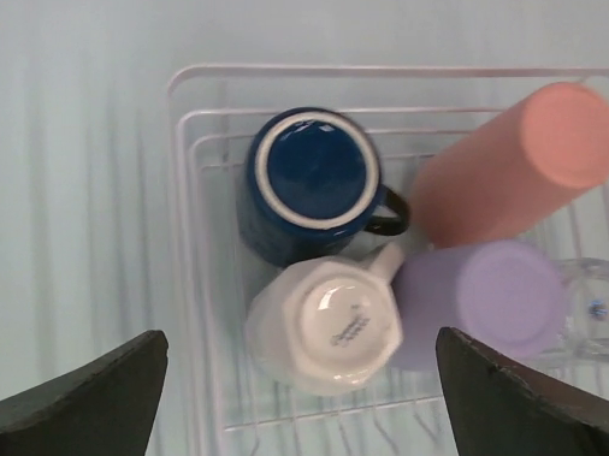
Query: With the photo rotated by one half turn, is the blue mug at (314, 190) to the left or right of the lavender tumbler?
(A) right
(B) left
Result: (A) right
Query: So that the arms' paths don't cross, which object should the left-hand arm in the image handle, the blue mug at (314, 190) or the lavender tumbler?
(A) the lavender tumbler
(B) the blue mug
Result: (B) the blue mug
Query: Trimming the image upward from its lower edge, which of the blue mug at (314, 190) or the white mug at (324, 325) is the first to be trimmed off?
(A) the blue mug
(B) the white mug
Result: (B) the white mug
